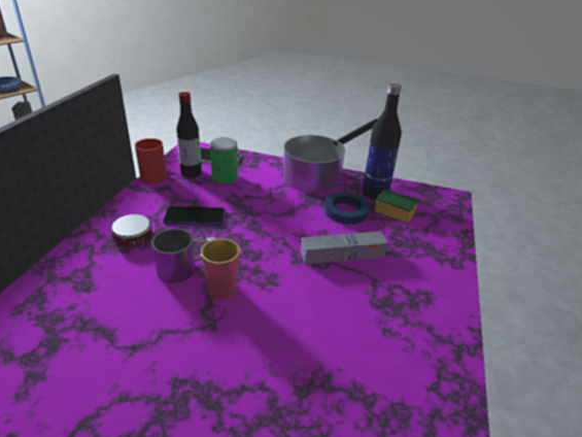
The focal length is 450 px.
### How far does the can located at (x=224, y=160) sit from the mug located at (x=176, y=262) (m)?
0.387 metres

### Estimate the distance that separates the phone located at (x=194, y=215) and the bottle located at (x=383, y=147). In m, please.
0.496 metres

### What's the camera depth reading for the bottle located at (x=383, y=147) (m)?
1.108 metres

